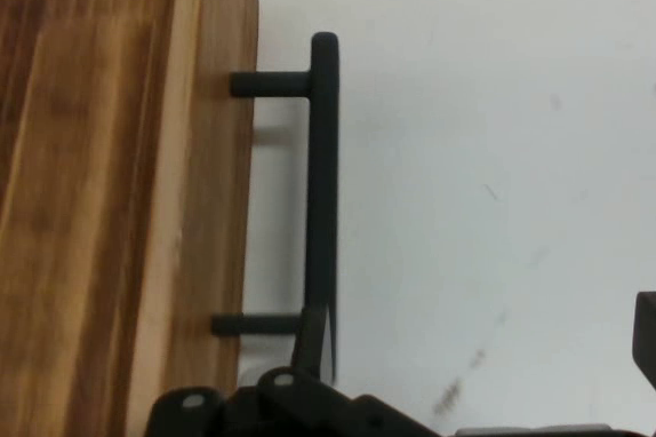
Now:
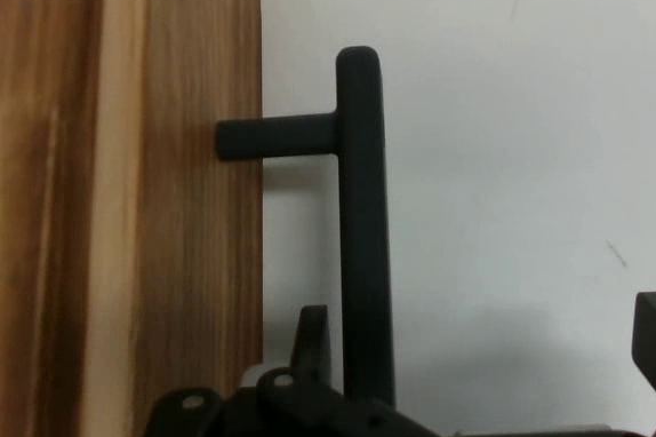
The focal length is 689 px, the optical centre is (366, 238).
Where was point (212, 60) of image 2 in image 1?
[231, 34]
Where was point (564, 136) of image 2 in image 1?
[458, 117]
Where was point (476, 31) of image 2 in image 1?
[404, 48]
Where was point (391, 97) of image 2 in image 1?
[345, 86]
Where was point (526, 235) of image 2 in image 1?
[430, 176]
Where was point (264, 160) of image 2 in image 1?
[252, 121]
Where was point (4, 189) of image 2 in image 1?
[121, 61]
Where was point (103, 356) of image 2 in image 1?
[170, 160]
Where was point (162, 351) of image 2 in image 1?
[198, 177]
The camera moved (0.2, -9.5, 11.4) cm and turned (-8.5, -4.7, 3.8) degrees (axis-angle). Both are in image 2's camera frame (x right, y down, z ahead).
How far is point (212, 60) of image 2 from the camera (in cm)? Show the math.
Same point in image 1: (231, 34)
Lens distortion: small
Without the rotation = (231, 34) rotated by (8.5, 4.7, -3.8) degrees = (266, -71)
Disparity in y = -71 − 60 = -131 px
Pixels from centre = -71 − 238 = -309 px
Depth = (focal length × move down − pixels from centre × move ahead) ÷ disparity = (689 × (-9.5) − (-309) × 11.4) ÷ (-131) = (-6545.5 − (-3522.6)) ÷ (-131) = -3022.9 ÷ (-131) = 23.1 cm
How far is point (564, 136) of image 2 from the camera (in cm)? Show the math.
Same point in image 1: (458, 117)
Lens distortion: small
Without the rotation = (458, 117) rotated by (8.5, 4.7, -3.8) degrees = (509, -3)
Disparity in y = -3 − 136 = -139 px
Pixels from centre = -3 − 238 = -241 px
Depth = (focal length × move down − pixels from centre × move ahead) ÷ disparity = (689 × (-9.5) − (-241) × 11.4) ÷ (-139) = (-6545.5 − (-2747.4)) ÷ (-139) = -3798.1 ÷ (-139) = 27.3 cm
